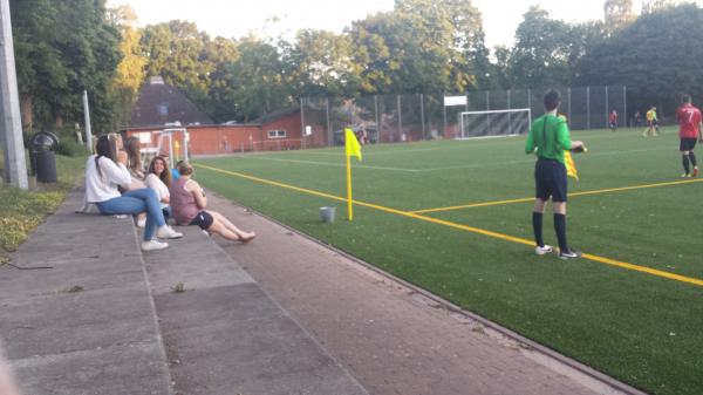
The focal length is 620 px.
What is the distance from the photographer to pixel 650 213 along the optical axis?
9.85 metres

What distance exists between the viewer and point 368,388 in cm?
408

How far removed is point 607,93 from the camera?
6109 centimetres

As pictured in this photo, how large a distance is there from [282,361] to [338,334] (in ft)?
4.81

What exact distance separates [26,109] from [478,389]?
104 feet

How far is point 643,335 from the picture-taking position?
464cm

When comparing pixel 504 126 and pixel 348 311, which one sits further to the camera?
pixel 504 126

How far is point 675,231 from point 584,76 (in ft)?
211

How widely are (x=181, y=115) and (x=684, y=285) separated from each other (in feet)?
214

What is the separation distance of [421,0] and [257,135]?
24552 mm

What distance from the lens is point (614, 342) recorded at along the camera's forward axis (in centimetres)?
457

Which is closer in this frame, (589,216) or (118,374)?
(118,374)

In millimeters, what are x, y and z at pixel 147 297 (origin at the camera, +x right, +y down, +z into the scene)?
(-1660, 809, 5059)

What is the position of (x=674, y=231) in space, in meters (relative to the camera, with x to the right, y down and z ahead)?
(4.34, 0.46, 8.38)

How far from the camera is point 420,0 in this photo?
225 ft

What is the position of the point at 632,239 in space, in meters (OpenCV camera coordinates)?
(3.62, 0.54, 8.04)

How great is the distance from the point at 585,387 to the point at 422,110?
5642cm

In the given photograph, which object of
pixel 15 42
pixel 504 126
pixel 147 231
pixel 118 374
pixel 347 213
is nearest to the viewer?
pixel 118 374

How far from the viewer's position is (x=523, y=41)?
2837 inches

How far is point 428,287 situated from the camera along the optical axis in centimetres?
639

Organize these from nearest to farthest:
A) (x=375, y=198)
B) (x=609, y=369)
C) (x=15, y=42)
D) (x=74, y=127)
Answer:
1. (x=609, y=369)
2. (x=375, y=198)
3. (x=15, y=42)
4. (x=74, y=127)

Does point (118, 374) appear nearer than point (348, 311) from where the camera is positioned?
Yes

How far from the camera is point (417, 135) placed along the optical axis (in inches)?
2307
